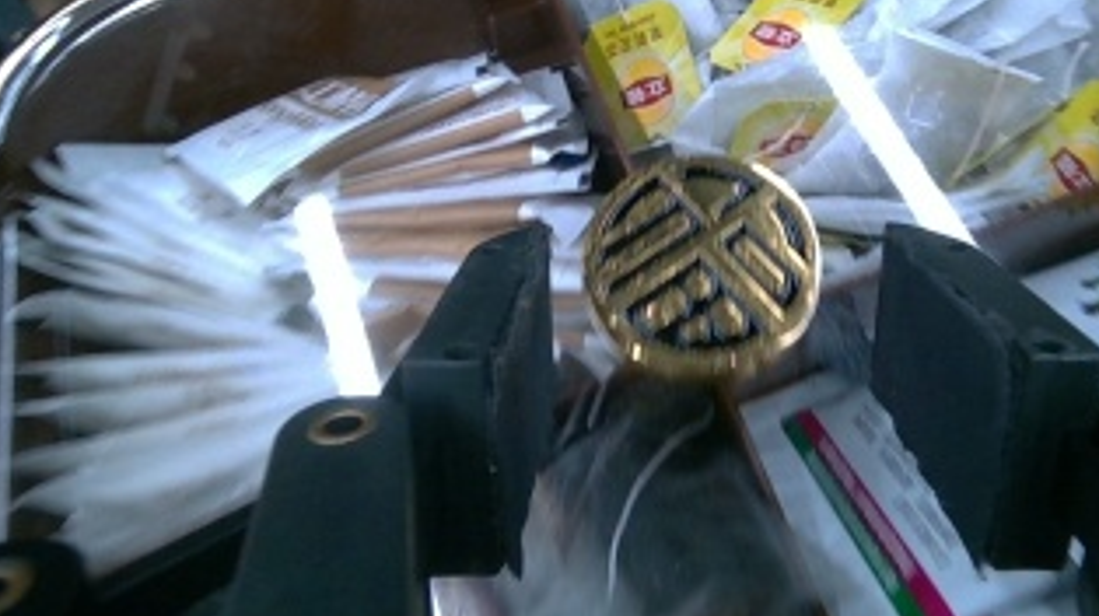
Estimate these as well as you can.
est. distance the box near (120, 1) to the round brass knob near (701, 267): 15.2 centimetres
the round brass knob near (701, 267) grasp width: 3.3 centimetres
